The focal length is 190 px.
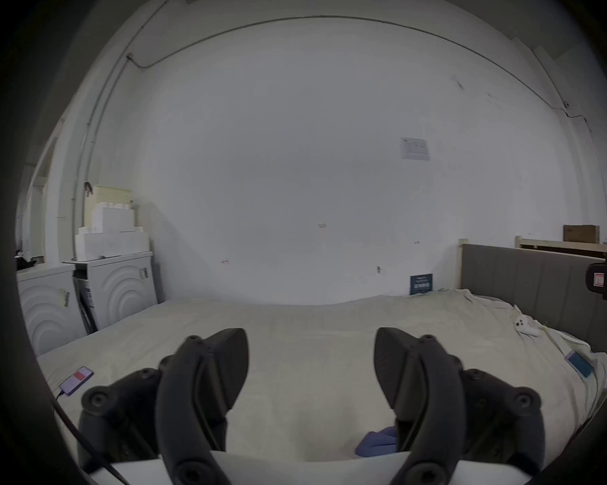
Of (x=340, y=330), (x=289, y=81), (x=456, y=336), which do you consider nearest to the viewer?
(x=456, y=336)

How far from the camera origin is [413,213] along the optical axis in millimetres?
1101

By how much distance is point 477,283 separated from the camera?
798 mm

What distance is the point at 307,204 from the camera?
1.147 meters

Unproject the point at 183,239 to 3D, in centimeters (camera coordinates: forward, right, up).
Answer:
(123.0, -86.2, 2.2)

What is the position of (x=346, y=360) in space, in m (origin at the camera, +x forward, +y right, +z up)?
(0.535, 0.136, -0.377)

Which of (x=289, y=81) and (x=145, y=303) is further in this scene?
(x=289, y=81)

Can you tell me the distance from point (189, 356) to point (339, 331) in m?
0.772

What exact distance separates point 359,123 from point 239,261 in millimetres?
1203

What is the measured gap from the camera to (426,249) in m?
1.102

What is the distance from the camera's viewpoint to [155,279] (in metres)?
1.271

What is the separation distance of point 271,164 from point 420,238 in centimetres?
106.7

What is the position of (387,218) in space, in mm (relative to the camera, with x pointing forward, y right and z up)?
(1116, 516, 150)

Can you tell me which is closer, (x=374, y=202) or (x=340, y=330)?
(x=340, y=330)

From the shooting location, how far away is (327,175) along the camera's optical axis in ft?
3.705

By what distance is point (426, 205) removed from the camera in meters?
1.090

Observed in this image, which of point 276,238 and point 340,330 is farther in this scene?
point 276,238

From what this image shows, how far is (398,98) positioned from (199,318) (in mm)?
1925

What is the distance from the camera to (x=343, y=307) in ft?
3.300

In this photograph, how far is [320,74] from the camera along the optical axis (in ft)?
3.555

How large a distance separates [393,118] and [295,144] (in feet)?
2.368

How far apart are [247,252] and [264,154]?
637 mm

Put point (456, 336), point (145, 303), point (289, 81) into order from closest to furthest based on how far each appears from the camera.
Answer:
point (456, 336) → point (145, 303) → point (289, 81)
